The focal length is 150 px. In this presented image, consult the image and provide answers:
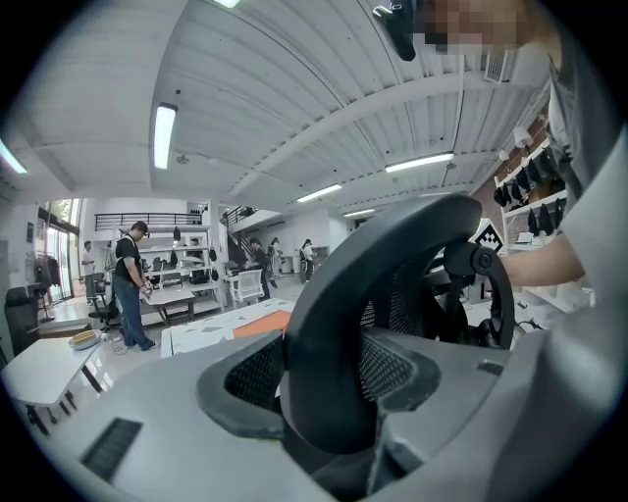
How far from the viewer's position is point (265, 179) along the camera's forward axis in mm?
3170

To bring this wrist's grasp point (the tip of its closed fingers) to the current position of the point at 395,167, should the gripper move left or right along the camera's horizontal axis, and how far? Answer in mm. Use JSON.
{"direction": "right", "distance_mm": 1388}

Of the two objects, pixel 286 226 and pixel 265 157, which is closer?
pixel 265 157

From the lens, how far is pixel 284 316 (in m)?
0.639

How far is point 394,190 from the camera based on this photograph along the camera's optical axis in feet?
13.620

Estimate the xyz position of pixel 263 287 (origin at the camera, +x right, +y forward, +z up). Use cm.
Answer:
(-117.7, 326.4, -81.0)

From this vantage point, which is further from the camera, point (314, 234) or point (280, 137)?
point (314, 234)

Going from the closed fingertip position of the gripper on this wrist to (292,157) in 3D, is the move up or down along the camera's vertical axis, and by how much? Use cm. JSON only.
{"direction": "up", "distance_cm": 181.0}

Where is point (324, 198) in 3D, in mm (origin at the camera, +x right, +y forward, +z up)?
(302, 4511, 1710)

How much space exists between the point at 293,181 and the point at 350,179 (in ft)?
4.712

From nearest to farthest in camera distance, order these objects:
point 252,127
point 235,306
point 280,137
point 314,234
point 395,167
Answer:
point 252,127, point 280,137, point 395,167, point 235,306, point 314,234

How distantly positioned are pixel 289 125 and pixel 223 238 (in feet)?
14.950

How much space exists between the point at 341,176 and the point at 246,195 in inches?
104.39

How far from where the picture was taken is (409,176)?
323.2cm

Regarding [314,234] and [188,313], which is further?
[314,234]

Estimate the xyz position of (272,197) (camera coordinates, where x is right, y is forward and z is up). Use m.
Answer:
(-1.285, 4.256, 1.675)

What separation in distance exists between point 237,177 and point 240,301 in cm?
262.7

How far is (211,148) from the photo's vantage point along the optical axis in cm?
179.1

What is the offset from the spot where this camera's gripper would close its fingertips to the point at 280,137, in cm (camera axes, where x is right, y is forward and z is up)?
(-53.3, 178.8, 180.7)

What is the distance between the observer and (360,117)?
137.3cm

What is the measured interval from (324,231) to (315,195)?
1.721m

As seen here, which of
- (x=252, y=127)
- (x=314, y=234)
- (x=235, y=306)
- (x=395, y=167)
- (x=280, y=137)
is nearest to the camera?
(x=252, y=127)

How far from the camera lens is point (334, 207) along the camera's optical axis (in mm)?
4967

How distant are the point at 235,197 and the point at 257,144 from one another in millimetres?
2113

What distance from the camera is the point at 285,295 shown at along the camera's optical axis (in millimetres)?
3972

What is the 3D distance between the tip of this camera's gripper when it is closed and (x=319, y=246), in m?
4.862

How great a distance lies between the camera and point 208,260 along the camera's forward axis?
2871 millimetres
